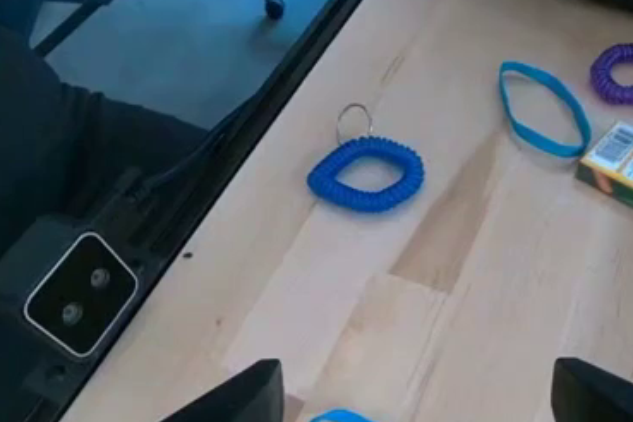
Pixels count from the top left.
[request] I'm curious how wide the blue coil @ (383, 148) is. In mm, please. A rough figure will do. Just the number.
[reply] 51
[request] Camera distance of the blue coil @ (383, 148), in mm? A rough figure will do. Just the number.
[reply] 291
